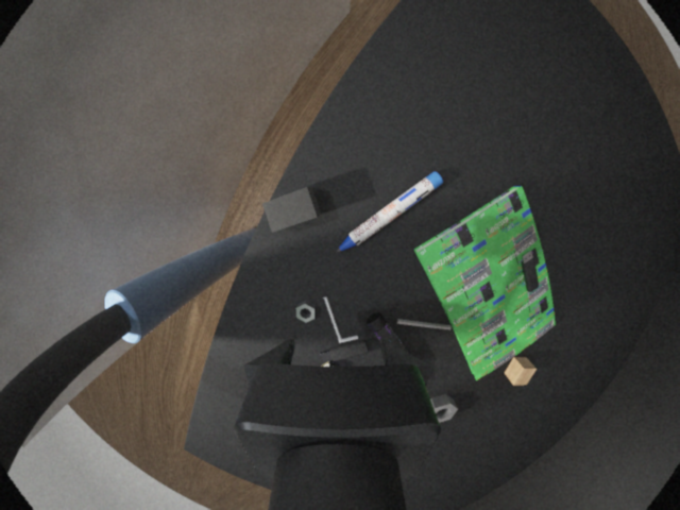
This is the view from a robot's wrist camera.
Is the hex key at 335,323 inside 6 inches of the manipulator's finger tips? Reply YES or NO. YES
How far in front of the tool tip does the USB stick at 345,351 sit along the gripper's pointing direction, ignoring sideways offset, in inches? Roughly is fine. around 3 inches
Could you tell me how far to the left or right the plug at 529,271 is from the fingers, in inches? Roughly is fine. right 8 inches
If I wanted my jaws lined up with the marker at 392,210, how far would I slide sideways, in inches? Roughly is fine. right 2 inches
